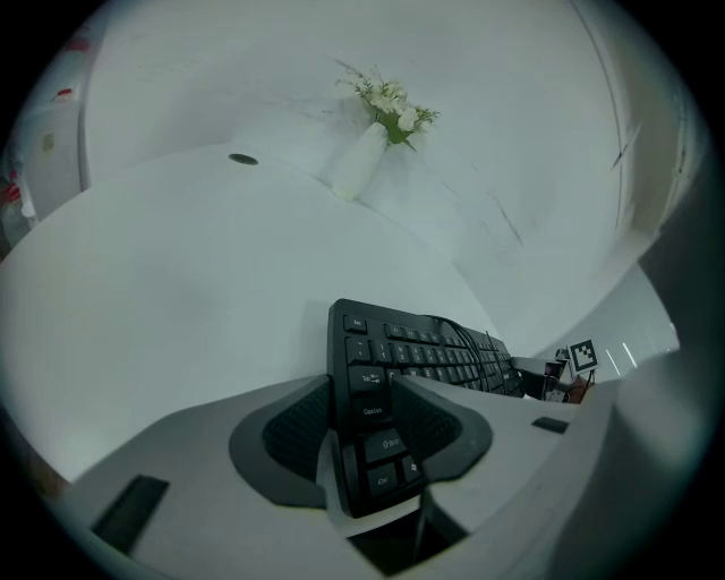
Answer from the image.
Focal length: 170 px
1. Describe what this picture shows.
A fisheye view from a gripper shows its two dark fingers at a black keyboard on a white table, with a white vase of white flowers and green leaves further back.
2. Need depth of the surface at 479,154 from the camera. Give it in m. Just the number.
0.398
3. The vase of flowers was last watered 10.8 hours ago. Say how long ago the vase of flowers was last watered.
10.8 hours ago
4. Tell me the distance from the viewpoint to the surface at 367,370. Give it in m. Just the number.
0.119
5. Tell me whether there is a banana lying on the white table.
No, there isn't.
6. the depth at the keyboard at pixel 419,356 (m)? Just the number.
0.139
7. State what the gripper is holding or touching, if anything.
The gripper's fingers are closed around the left end of a black keyboard.
